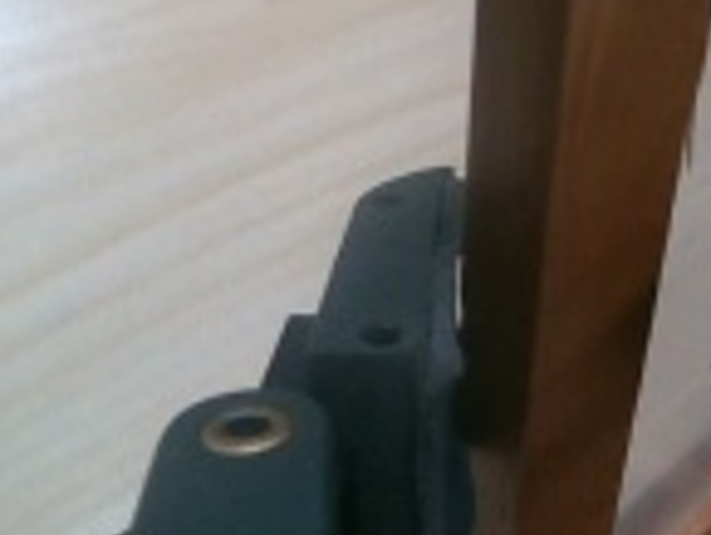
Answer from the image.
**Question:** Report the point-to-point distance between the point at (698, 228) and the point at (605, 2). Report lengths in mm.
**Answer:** Approx. 48 millimetres.

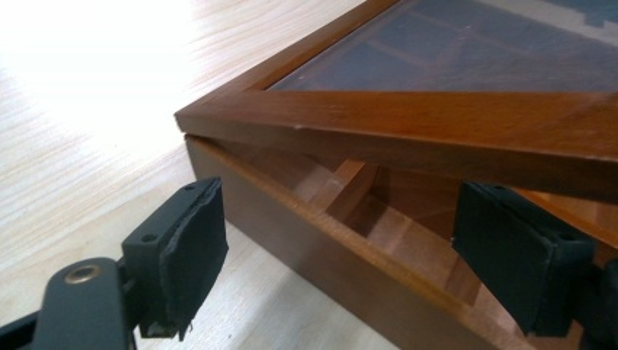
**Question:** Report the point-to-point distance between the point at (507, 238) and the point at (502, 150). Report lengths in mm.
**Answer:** Approx. 22 millimetres.

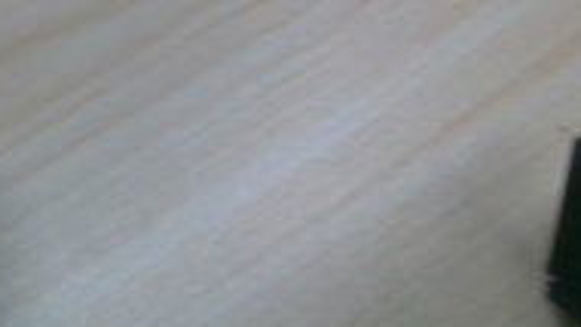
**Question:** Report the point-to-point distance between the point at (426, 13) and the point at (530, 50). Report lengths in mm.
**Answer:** Approx. 19 millimetres.

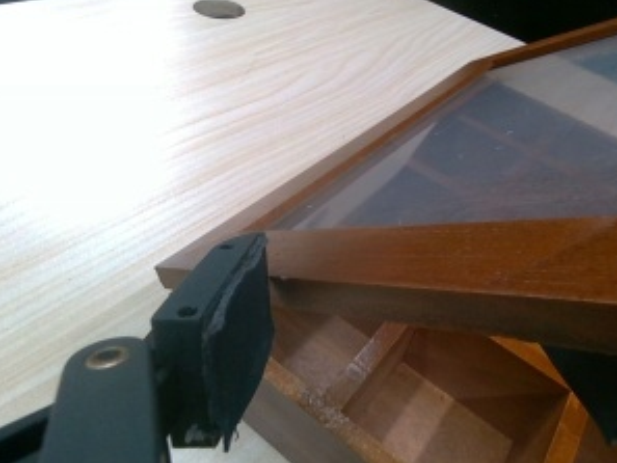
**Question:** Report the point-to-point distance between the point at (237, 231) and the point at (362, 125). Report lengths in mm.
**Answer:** Approx. 192 millimetres.

